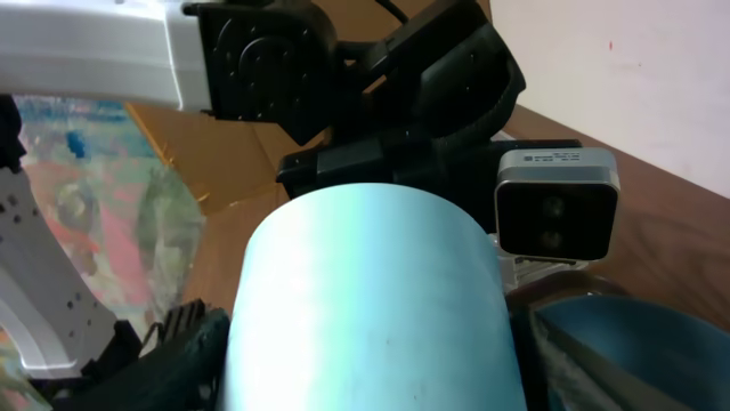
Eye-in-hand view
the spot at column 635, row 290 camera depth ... 0.40 meters
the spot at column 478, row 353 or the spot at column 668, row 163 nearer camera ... The spot at column 478, row 353
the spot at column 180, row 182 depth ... 0.92 meters
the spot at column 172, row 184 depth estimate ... 0.92 meters
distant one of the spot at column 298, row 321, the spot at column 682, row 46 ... The spot at column 682, row 46
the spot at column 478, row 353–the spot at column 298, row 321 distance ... 0.04 meters
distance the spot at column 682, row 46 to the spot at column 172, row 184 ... 0.99 meters
